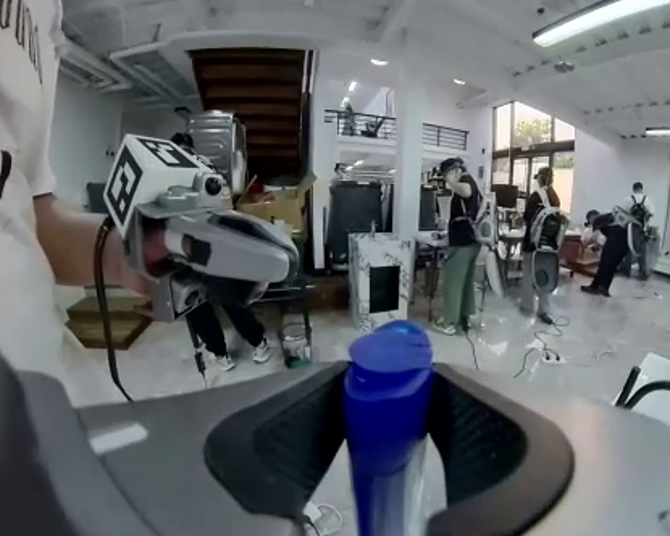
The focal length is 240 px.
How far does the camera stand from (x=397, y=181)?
239.1 centimetres

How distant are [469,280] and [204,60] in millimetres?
3694

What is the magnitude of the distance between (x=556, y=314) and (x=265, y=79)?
446.3 cm

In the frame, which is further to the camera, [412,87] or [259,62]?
[259,62]

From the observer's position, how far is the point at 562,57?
1.310 meters

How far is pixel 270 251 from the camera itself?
185 mm

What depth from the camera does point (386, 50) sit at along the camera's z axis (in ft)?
6.201

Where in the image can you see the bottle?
(388, 452)

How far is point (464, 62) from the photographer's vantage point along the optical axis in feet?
6.574

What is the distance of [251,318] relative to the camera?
180.4cm

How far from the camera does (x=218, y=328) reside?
1684 mm

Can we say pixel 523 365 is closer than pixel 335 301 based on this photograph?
Yes

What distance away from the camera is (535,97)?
2.223 meters

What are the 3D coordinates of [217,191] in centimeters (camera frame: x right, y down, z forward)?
(-12.4, -7.6, 24.1)

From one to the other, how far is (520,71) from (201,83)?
4.054 metres

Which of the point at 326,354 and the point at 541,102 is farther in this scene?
the point at 541,102

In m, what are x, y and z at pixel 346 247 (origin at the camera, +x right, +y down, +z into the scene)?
(0.123, -0.226, 2.735)

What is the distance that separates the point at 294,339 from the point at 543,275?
7.903 feet
